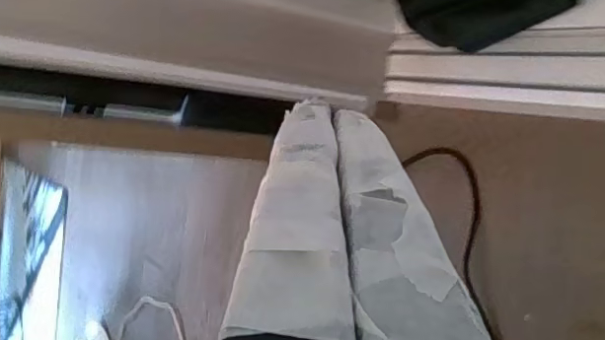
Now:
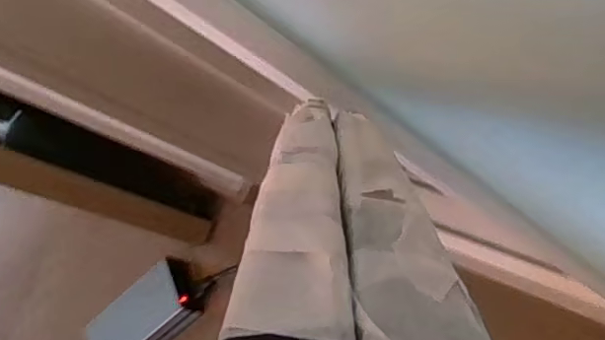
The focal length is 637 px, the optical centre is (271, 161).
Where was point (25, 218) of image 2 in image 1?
[214, 188]
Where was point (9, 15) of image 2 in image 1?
[134, 23]
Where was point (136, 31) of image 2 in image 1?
[234, 3]
